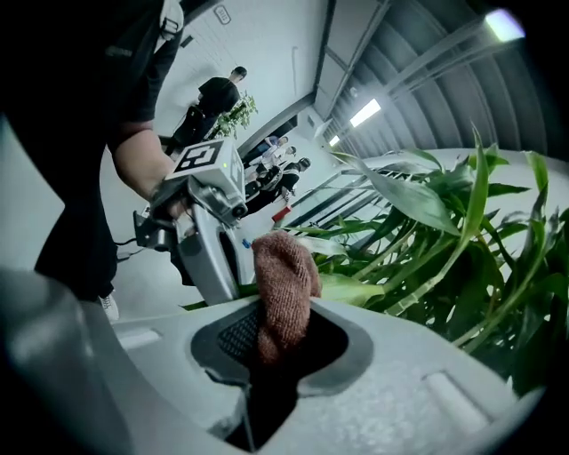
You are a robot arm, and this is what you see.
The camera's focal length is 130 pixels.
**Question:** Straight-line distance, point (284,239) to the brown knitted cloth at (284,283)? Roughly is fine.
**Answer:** 3 cm

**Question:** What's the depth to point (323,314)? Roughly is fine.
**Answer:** 7 cm

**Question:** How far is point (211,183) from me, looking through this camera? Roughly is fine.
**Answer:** 12 cm

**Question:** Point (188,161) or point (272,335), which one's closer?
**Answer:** point (272,335)

